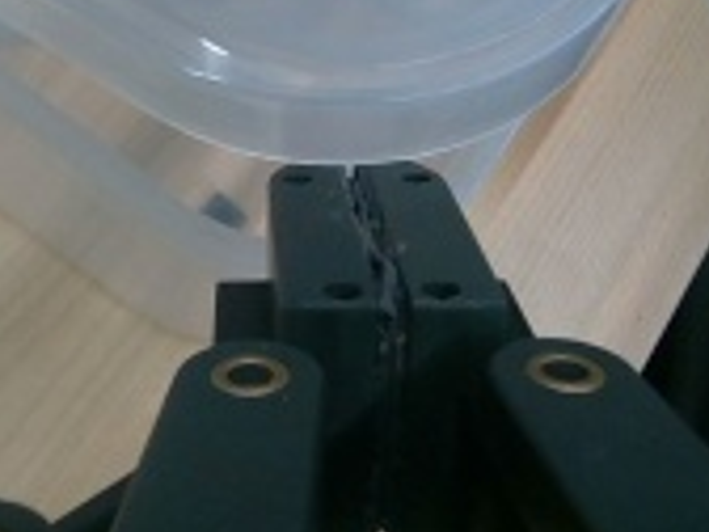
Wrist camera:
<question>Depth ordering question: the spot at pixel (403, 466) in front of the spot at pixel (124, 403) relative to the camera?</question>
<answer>Yes.</answer>
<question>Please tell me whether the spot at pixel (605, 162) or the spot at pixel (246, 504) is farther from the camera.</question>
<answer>The spot at pixel (605, 162).</answer>
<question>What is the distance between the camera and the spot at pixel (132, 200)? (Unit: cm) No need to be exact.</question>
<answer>23 centimetres.</answer>
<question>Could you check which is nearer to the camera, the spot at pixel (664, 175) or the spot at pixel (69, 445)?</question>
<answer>The spot at pixel (69, 445).</answer>
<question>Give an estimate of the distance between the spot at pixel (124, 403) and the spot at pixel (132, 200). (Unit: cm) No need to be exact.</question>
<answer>5 centimetres.</answer>
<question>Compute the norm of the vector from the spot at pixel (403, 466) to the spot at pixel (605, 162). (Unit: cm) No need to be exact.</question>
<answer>20 centimetres.</answer>
